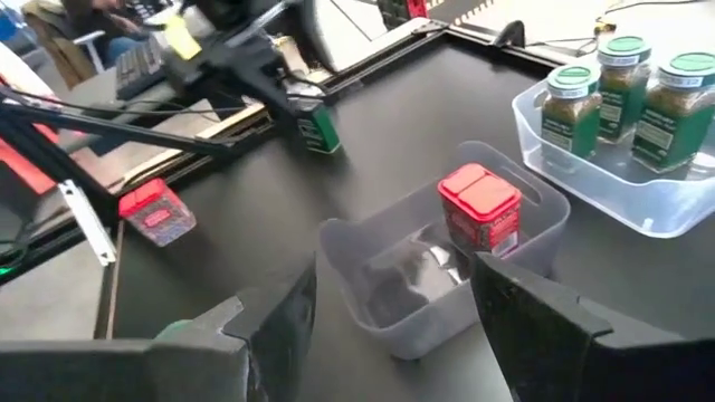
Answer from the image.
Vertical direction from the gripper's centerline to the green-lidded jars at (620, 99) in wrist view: Up
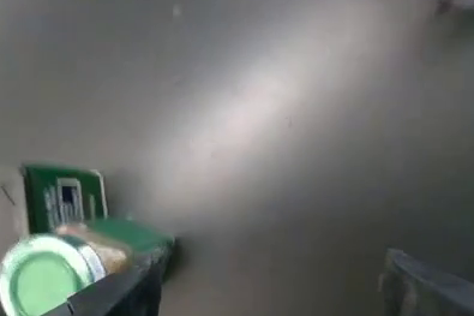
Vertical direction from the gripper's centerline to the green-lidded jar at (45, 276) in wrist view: Down
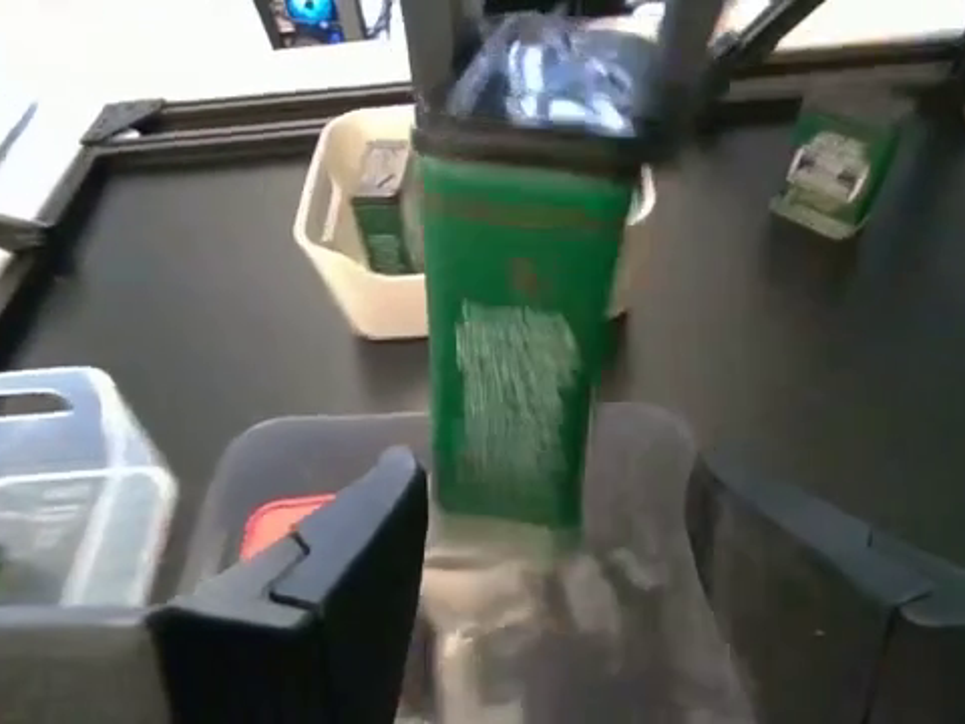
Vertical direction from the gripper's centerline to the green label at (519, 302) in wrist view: Up
